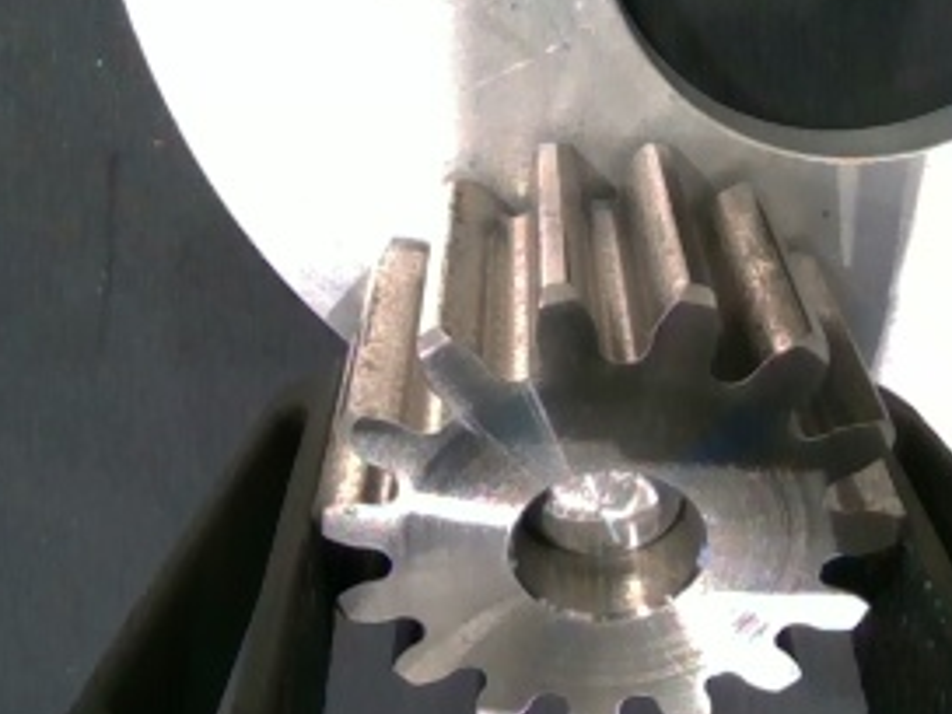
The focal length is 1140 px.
What's the grasp width for the larger gear at (607,477)?
1. 22.1cm
2. 10.3cm
3. 4.8cm
4. 2.3cm
3

What's the camera's distance to the larger gear at (607,477)?
1. 10.4cm
2. 5.6cm
1

